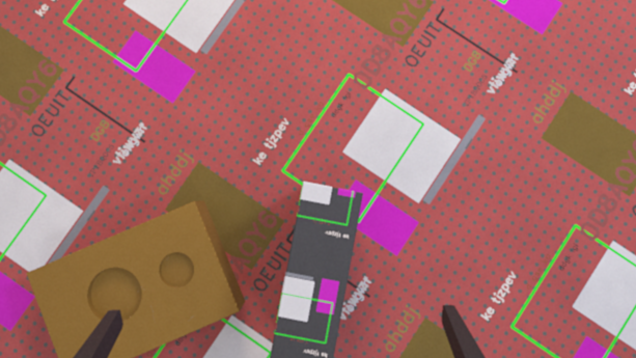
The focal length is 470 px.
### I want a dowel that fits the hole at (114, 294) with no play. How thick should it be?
41 millimetres

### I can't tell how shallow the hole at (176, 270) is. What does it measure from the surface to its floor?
5 millimetres

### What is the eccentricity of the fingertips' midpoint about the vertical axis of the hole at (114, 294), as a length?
142 millimetres

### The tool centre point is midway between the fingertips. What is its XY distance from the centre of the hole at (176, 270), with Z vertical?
93 millimetres

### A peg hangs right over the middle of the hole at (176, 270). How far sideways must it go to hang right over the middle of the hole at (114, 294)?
50 millimetres

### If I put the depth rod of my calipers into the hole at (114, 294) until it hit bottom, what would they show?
6 millimetres

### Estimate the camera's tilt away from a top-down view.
3°

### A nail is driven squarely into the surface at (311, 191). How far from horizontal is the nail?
90°

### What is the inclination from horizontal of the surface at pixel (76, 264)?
0°

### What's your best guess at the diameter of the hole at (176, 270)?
27 millimetres

